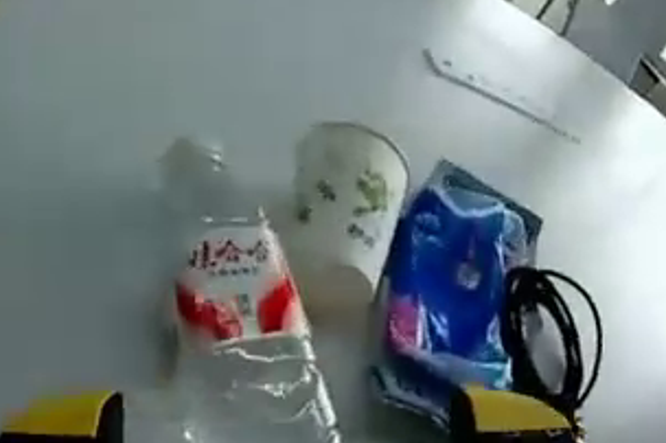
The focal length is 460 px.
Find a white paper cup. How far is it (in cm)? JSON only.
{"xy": [353, 174], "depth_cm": 21.9}
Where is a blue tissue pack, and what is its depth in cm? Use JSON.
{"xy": [461, 235], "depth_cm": 28.0}
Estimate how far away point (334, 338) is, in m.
0.229
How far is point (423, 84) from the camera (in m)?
0.464
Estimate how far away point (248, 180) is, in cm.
27.8
